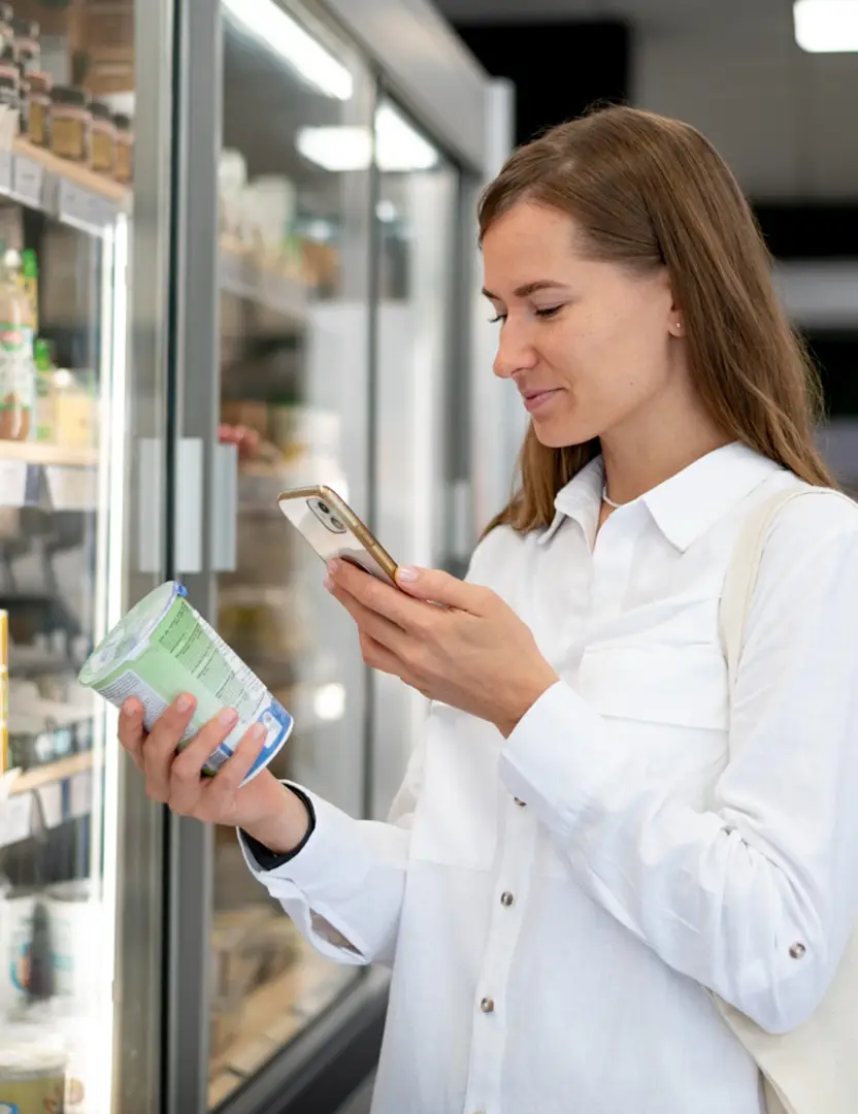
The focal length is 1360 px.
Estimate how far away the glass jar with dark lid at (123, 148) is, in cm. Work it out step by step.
Opposite edges: (123, 114), (123, 182)
Actual size ~ 10.1 cm
Size in pixels = 182 - 114 = 68 px
Distance from the camera = focal length * actual size / size in pixels = 1360 * 10.1 / 68 = 202.0 cm
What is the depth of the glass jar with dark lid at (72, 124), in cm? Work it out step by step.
Opposite edges: (71, 87), (68, 159)
Actual size ~ 10.1 cm
Size in pixels = sqrt((71 - 68)**2 + (159 - 87)**2) = 72 px
Distance from the camera = focal length * actual size / size in pixels = 1360 * 10.1 / 72 = 190.8 cm
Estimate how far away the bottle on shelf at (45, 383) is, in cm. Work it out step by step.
Opposite edges: (44, 338), (45, 442)
Actual size ~ 14.6 cm
Size in pixels = sqrt((45 - 44)**2 + (442 - 338)**2) = 104 px
Distance from the camera = focal length * actual size / size in pixels = 1360 * 14.6 / 104 = 190.9 cm
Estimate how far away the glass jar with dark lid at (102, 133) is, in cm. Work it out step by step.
Opposite edges: (102, 104), (102, 172)
Actual size ~ 9.9 cm
Size in pixels = 172 - 104 = 68 px
Distance from the camera = focal length * actual size / size in pixels = 1360 * 9.9 / 68 = 198.0 cm
